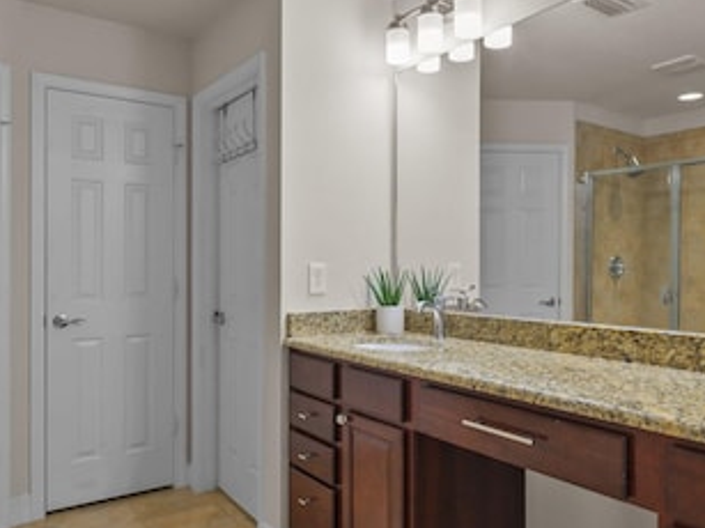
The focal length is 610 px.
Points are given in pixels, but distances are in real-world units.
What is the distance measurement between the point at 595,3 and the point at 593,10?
21 mm

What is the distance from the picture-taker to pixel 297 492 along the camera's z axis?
7.47 feet

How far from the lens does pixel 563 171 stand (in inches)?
77.8

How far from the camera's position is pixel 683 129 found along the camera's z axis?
1.65 metres

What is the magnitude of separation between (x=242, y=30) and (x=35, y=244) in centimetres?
133

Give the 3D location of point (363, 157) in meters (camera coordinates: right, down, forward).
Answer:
(0.05, -0.44, 2.51)

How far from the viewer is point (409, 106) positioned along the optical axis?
2525mm

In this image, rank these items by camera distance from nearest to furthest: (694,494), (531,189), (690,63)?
1. (694,494)
2. (690,63)
3. (531,189)

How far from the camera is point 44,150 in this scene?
9.17ft

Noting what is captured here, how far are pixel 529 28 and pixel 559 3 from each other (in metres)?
0.13

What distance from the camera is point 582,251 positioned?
6.23 ft

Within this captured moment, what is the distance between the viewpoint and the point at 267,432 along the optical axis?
2453mm

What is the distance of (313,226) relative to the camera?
7.84 ft

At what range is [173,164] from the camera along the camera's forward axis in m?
3.10

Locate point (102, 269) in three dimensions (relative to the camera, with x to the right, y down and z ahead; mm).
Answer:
(-1194, 29, 2927)

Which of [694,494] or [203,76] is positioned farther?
[203,76]

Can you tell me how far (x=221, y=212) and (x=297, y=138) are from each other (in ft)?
2.83

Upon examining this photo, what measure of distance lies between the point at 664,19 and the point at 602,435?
3.96 feet

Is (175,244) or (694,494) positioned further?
(175,244)

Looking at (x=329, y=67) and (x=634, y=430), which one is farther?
(x=329, y=67)

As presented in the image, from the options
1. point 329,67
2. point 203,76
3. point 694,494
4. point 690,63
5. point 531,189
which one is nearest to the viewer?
point 694,494

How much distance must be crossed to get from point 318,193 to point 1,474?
6.06 ft

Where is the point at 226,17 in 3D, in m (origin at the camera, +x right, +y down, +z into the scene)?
(-0.58, -1.14, 2.82)
